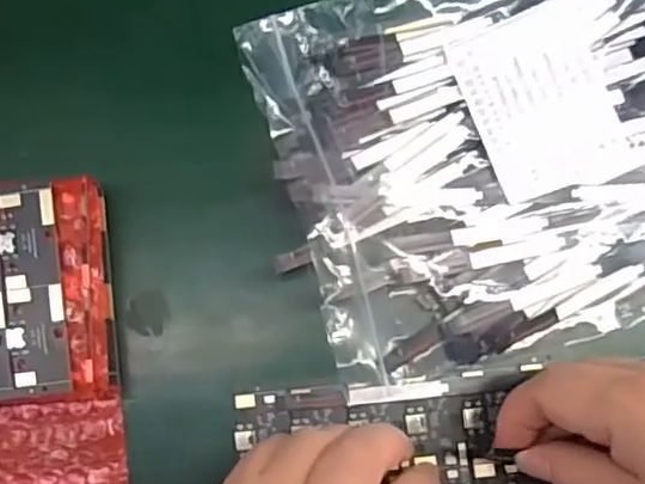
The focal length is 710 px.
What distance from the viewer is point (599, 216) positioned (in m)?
0.285

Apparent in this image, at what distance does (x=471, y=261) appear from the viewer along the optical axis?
10.95 inches

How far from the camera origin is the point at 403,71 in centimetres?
29.7

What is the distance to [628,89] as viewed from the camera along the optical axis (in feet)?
0.974

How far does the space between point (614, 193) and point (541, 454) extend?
105 millimetres

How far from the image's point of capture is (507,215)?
11.24 inches

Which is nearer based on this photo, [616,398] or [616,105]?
[616,398]

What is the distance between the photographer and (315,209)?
0.884 feet

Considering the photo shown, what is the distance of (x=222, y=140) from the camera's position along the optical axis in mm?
316

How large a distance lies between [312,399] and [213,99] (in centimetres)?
13.8

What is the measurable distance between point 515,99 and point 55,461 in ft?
0.767

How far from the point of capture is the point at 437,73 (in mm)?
298

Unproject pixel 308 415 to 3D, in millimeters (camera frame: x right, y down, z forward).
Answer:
(-6, 70, 279)

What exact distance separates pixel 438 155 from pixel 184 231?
108 millimetres

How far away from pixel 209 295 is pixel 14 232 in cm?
8.0

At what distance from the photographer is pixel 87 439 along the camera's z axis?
0.273 metres

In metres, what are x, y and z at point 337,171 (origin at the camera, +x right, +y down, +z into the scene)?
(0.004, -0.025, 0.275)

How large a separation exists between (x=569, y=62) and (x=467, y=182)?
6.2 cm

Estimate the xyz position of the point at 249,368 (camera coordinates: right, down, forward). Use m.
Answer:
(-0.030, 0.052, 0.282)
